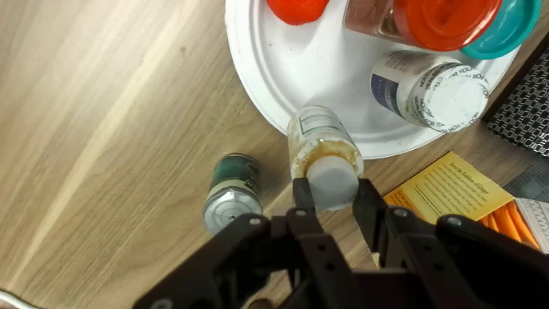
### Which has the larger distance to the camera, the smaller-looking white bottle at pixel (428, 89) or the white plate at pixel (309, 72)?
The white plate

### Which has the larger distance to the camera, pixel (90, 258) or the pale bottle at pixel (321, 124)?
Pixel (90, 258)

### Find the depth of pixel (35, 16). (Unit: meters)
0.229 m

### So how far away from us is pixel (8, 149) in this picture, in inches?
10.7 in

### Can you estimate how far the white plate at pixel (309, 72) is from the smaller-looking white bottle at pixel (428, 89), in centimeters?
10.0 cm

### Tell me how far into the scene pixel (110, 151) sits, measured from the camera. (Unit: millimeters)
276 mm

